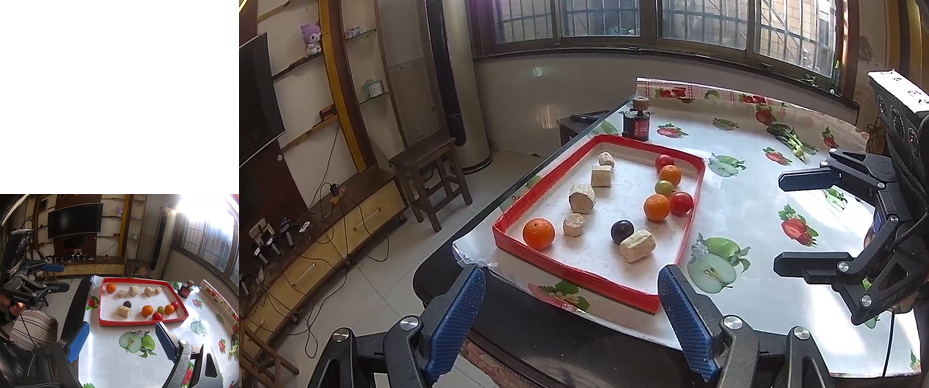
**What's the depth to the fruit-print cloth at 134,344, in centimetres? Just the number.**
20.5

**Can you see whether the spot at 184,256 or the green tomato at 160,309 is farther from the camera?**
spot at 184,256

**distance the dark plum at 127,304 and the fruit-print cloth at 134,344
(in centimetres) Just the number.**
12.2

**How far does the camera sit from the spot at 63,257, in centimetres? Just the number.**
169.9

**Check whether the distance from the camera to the cork lid at 190,282 is below 60 cm. (yes/no)**
yes

**Along the viewing direction, how far away is the dark plum at 127,304, in centimetres? Just the number.**
28.4

**Any idea how far the cork lid at 190,282 is from the green tomato at 160,309, in centimetres? Just the number.**
22.5

